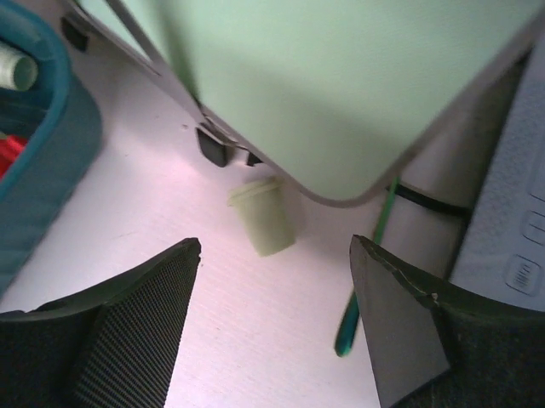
The distance between the lens and pixel (515, 224) is 6.6 inches.
Measured from the camera, pixel (256, 34) is 5.1 inches away.
The estimated distance from pixel (520, 110) to pixel (515, 224) is 2.5 inches.
